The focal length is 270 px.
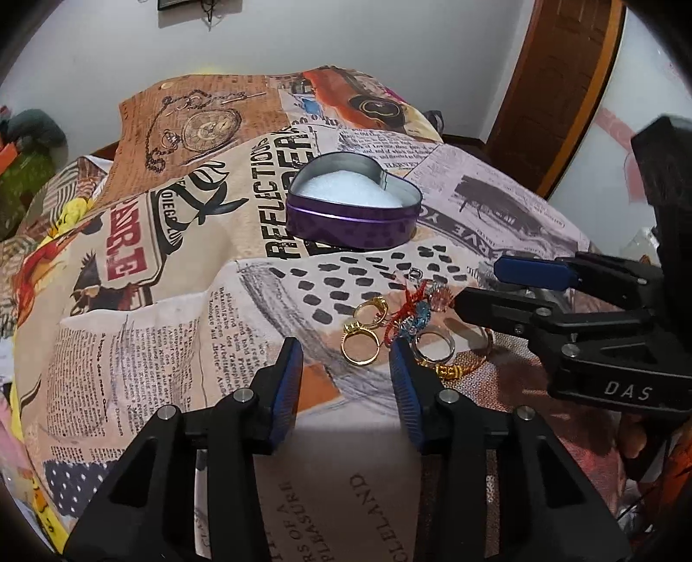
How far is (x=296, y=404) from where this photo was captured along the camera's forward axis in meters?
0.099

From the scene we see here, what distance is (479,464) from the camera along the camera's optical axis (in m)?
0.046

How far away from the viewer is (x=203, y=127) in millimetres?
418

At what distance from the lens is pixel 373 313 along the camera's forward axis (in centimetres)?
14.5

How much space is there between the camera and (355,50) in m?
1.050

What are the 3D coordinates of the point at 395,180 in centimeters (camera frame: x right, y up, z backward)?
(4.0, 8.1, -20.7)

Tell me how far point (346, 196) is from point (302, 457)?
175mm

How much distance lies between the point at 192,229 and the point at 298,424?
0.168 metres

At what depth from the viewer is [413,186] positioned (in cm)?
19.6

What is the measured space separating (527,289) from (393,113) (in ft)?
2.026

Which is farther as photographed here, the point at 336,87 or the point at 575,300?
the point at 336,87

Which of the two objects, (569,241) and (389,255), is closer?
(389,255)

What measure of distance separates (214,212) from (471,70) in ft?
6.633

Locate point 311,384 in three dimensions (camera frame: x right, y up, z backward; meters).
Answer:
(-0.016, -0.047, -0.110)

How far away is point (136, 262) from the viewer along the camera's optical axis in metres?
0.168

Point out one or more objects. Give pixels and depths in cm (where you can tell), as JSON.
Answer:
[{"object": "open purple heart-shaped tin", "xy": [353, 225], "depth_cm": 17.4}, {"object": "silver ring", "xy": [433, 346]}, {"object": "wooden door", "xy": [558, 87]}]

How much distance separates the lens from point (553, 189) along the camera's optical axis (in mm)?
899

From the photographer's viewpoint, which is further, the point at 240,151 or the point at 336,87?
the point at 336,87
